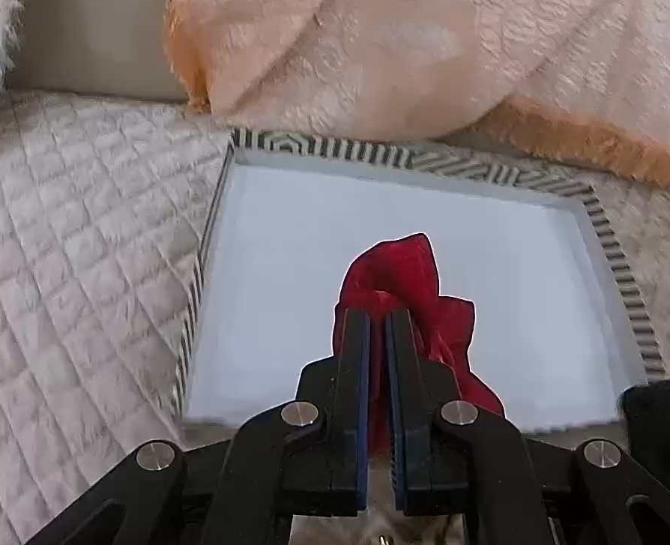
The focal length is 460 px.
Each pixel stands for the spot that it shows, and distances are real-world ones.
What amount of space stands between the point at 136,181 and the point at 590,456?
368 millimetres

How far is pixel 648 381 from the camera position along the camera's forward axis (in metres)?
0.287

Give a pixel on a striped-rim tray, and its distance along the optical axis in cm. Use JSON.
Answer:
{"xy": [409, 164], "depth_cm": 37.2}

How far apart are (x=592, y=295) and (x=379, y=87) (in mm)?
262

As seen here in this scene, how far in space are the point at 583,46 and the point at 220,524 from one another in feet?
1.427

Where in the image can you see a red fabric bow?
[405, 284]

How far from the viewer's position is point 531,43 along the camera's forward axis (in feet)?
1.075

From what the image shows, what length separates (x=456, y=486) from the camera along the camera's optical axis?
6.8cm

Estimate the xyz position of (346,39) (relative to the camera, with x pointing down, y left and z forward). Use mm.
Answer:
(-200, -8, 363)

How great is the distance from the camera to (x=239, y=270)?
31.7 cm

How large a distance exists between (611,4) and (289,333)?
388 mm

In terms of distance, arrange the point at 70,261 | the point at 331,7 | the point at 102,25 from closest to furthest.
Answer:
the point at 70,261
the point at 331,7
the point at 102,25

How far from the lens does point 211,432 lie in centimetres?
23.5

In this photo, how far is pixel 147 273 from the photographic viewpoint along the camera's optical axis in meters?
0.305

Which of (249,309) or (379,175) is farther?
(379,175)

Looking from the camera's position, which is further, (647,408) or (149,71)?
(149,71)

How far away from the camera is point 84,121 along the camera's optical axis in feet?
1.297

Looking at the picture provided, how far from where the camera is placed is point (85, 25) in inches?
14.78

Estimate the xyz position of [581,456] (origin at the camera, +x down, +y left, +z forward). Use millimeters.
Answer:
(33, -41, 67)
